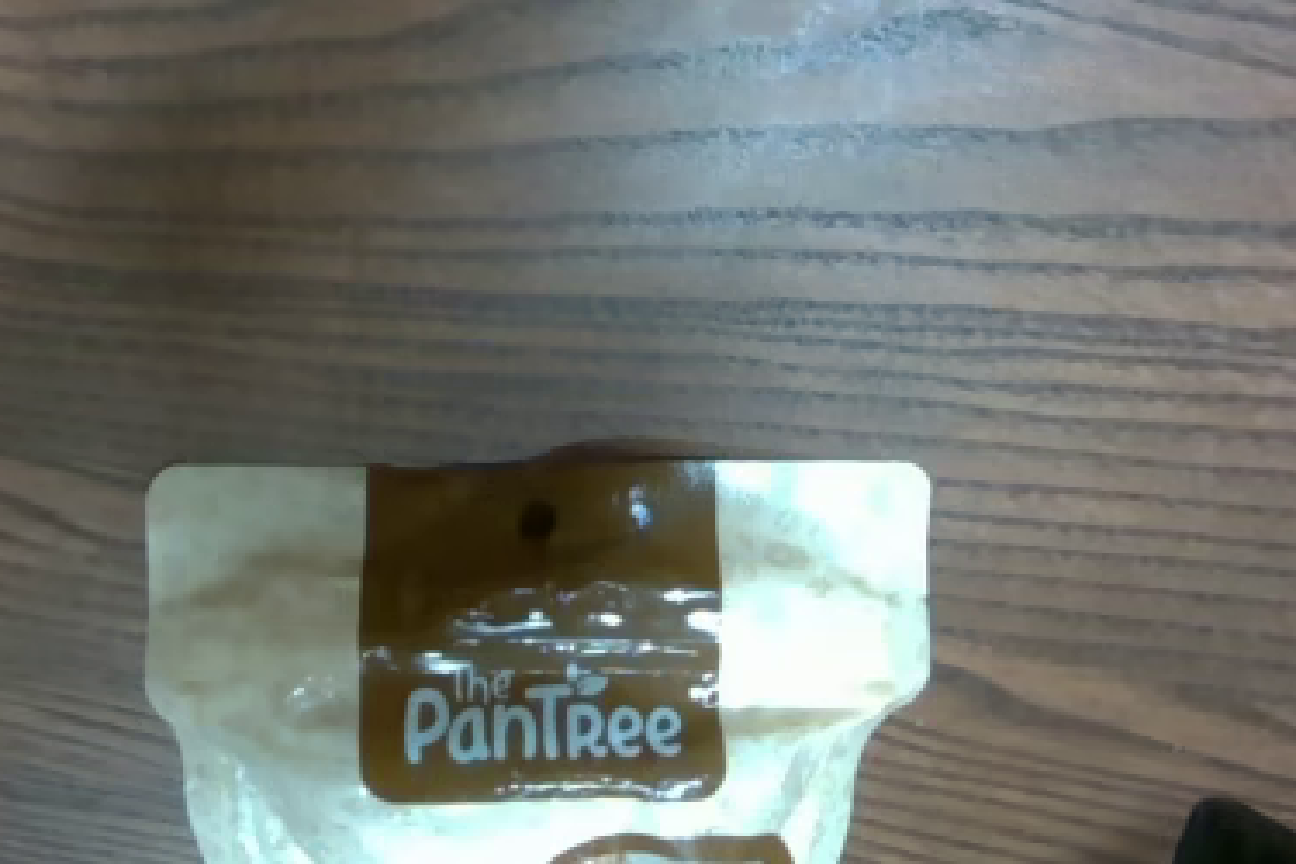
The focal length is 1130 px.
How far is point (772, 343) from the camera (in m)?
0.218
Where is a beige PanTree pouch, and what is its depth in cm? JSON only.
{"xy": [530, 675], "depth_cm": 21.5}
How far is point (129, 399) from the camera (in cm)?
22.1
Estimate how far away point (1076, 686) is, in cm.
24.1
